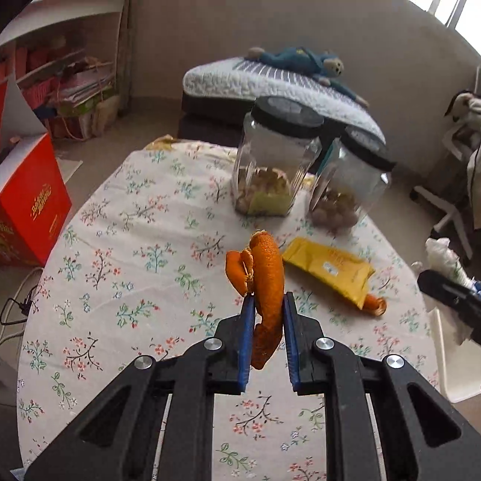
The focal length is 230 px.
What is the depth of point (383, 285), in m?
0.337
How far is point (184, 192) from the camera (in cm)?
33.2
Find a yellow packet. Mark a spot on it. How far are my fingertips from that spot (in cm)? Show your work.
Where the fingertips would meet: at (268, 304), depth ≈ 13.1 cm
Yellow packet: at (340, 269), depth ≈ 30.0 cm
Forward = object depth - fingertip depth = 30.0 - 13.1 = 16.9 cm
Right of the fingertips ≈ 9.7 cm
Down from the fingertips ≈ -0.1 cm
Straight-line distance = sqrt(forward^2 + right^2 + down^2) = sqrt(16.9^2 + 9.7^2 + (-0.1)^2) = 19.5 cm
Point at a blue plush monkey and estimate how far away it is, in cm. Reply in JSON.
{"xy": [323, 67], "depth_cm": 63.1}
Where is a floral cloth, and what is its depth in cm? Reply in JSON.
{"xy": [134, 281], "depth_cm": 23.4}
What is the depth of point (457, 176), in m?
0.862
